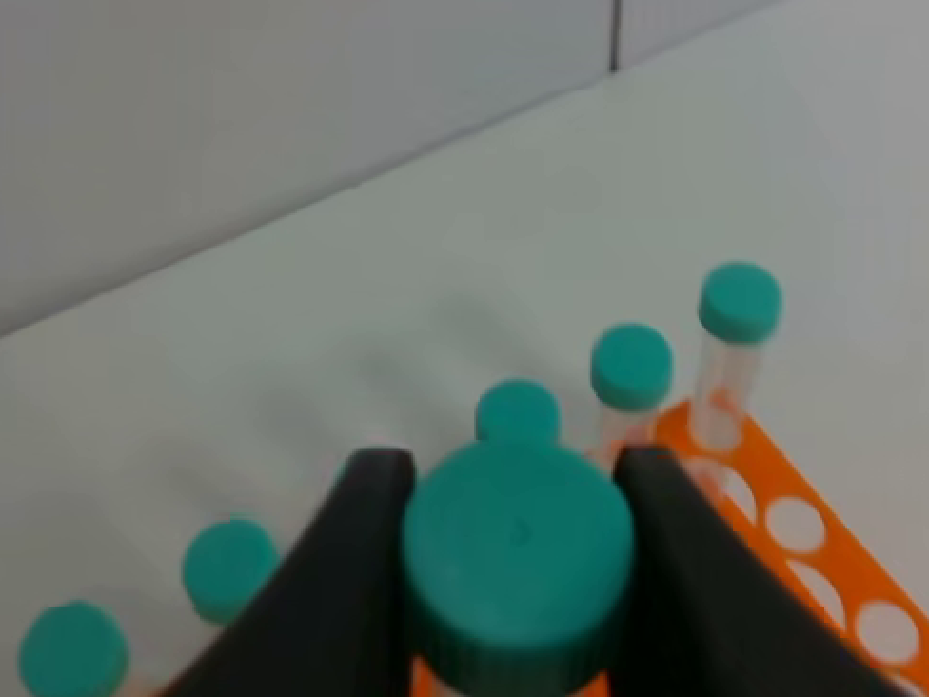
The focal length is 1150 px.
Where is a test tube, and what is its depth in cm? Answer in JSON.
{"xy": [632, 357], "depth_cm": 32.0}
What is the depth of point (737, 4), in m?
0.64
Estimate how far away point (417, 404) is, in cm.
45.9
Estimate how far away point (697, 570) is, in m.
0.09
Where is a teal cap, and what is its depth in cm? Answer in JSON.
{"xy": [518, 536], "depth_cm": 9.7}
